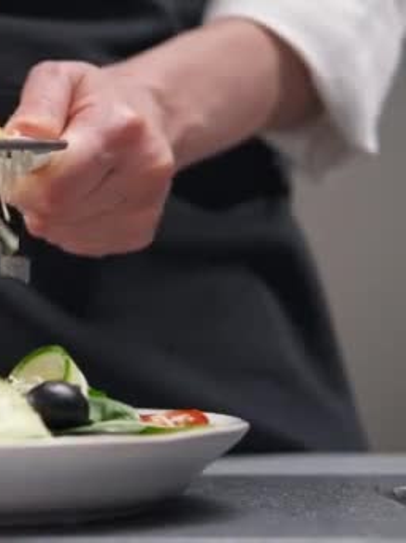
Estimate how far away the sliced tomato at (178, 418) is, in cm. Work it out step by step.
Edges: (139, 418), (208, 418)
Actual size ~ 2.8 cm
Apparent size = 208 - 139 = 69 px
Focal length ~ 2470 px
Depth = focal length * actual size / apparent size = 2470 * 2.8 / 69 = 100.2 cm
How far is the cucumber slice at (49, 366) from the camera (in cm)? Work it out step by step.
Edges: (9, 374), (89, 388)
Actual size ~ 3.3 cm
Apparent size = sqrt((89 - 9)**2 + (388 - 374)**2) = 81 px
Depth = focal length * actual size / apparent size = 2470 * 3.3 / 81 = 100.6 cm
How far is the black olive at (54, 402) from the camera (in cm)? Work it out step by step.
Edges: (28, 401), (88, 401)
Actual size ~ 2.2 cm
Apparent size = 88 - 28 = 60 px
Depth = focal length * actual size / apparent size = 2470 * 2.2 / 60 = 90.6 cm
